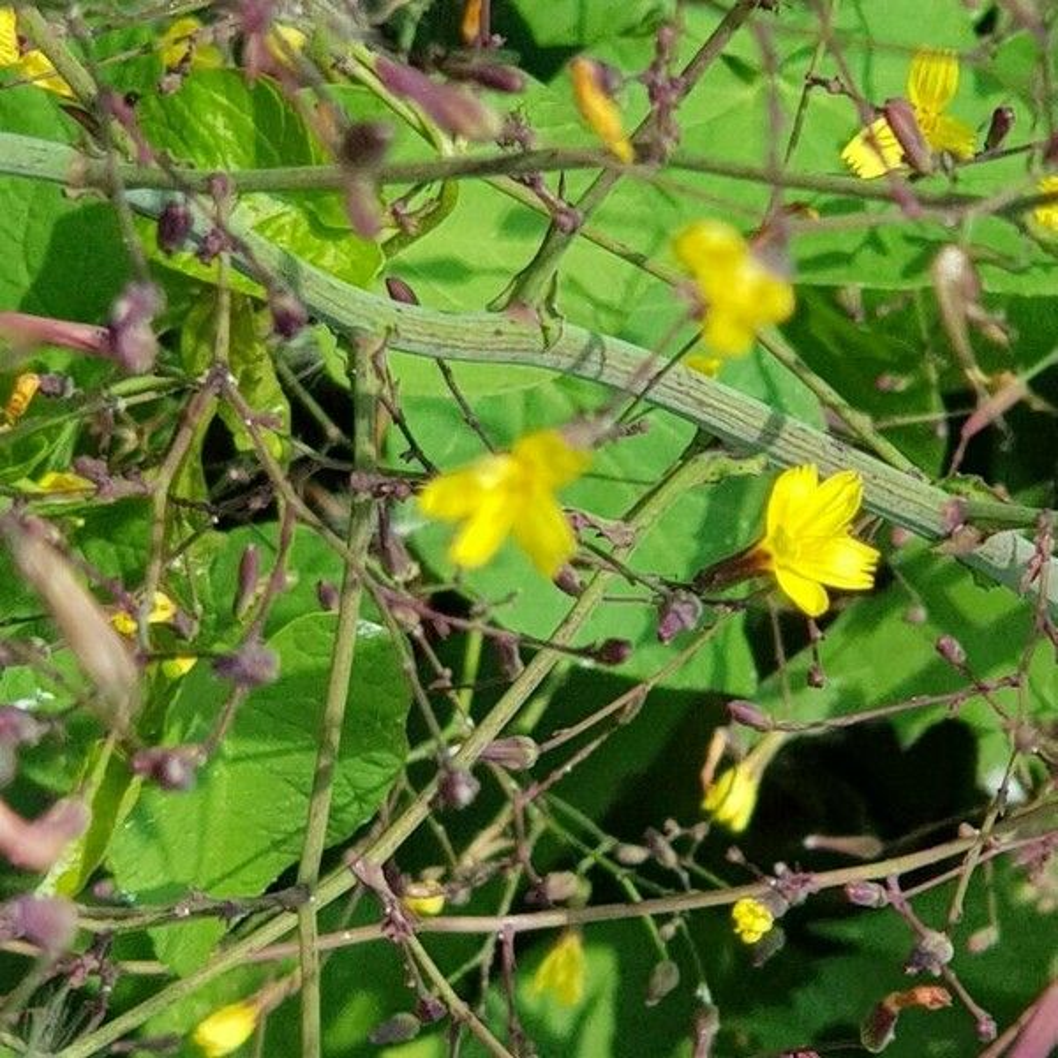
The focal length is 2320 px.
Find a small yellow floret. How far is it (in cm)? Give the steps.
Position in the image: (510, 501)
Endpoints: (431, 517), (586, 468)
Apparent size = sqrt((586 - 431)^2 + (517 - 468)^2) = 163 px
True size: about 1.4 cm
Distance = focal length * true size / apparent size = 2320 * 1.4 / 163 = 19.9 cm
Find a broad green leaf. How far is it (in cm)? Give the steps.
Position in the image: (265, 776)
Endpoints: (145, 900), (388, 639)
Apparent size = sqrt((388 - 145)^2 + (900 - 639)^2) = 357 px
True size: about 4.7 cm
Distance = focal length * true size / apparent size = 2320 * 4.7 / 357 = 30.5 cm
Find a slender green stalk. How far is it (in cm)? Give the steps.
Position in the image: (335, 692)
Endpoints: (304, 1051), (372, 342)
Apparent size = sqrt((372 - 304)^2 + (1051 - 342)^2) = 712 px
True size: about 7.4 cm
Distance = focal length * true size / apparent size = 2320 * 7.4 / 712 = 24.1 cm
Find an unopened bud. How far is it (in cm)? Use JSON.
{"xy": [908, 134], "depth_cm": 24.3}
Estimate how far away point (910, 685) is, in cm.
34.5
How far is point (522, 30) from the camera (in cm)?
35.0
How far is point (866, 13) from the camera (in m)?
0.34
